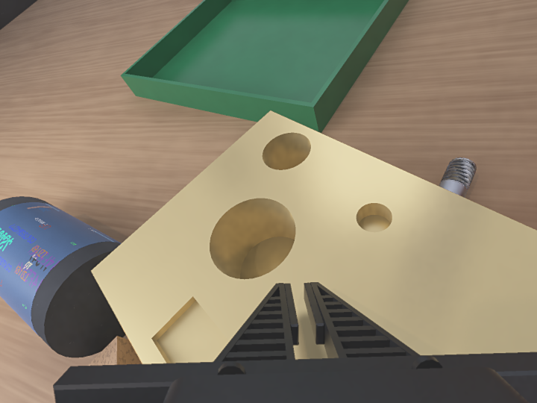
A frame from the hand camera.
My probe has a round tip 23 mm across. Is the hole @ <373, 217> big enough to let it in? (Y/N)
N
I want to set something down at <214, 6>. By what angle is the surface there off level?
roughly 90 deg
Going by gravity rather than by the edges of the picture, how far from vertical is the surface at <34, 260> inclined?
roughly 90 deg
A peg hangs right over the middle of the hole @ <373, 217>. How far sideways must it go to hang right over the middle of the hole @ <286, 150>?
roughly 65 mm
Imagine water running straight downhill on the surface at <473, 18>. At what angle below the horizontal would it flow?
roughly 0 deg
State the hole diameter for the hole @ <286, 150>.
roughly 29 mm
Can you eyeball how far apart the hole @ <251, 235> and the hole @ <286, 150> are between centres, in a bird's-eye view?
roughly 55 mm
